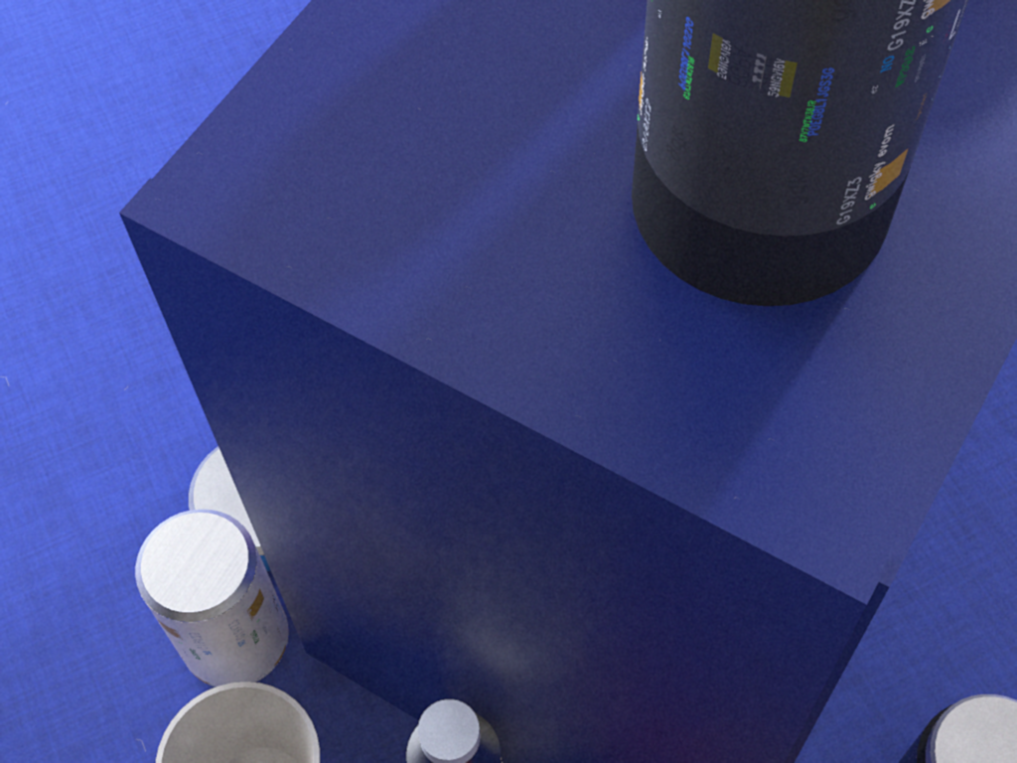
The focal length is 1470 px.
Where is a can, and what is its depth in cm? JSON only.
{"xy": [213, 597], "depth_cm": 78.8}
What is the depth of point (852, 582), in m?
0.433
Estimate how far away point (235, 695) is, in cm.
81.7
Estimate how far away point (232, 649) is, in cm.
83.2
